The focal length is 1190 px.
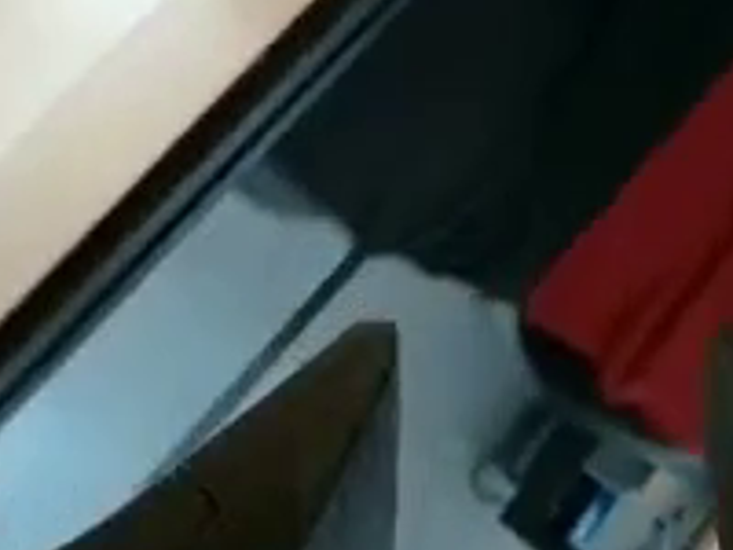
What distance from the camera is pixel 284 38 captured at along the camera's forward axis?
35.7 centimetres

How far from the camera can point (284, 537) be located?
0.223 ft

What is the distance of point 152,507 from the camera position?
0.237 feet

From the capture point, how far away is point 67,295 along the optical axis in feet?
1.155

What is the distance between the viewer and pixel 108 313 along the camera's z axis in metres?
0.374

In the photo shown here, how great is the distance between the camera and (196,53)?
0.331m

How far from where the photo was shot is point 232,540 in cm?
6.8

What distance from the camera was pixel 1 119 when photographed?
290 millimetres

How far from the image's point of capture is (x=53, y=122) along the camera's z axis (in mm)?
306
